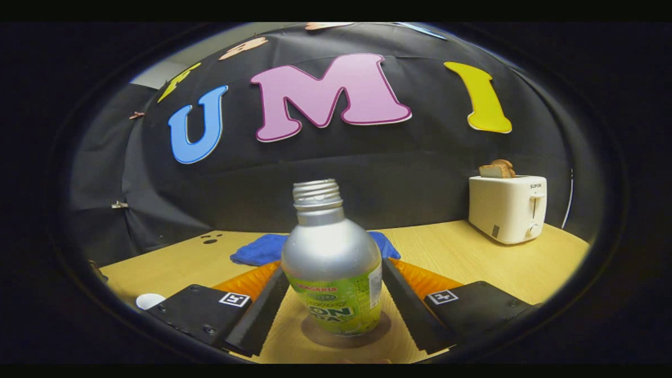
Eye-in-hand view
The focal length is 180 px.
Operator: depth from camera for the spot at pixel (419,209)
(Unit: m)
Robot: 0.422 meters.
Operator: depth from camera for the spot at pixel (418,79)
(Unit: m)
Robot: 0.312 meters.
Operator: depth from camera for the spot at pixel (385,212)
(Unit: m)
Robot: 0.436 meters.
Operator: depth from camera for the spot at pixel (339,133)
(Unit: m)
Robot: 0.380 meters.
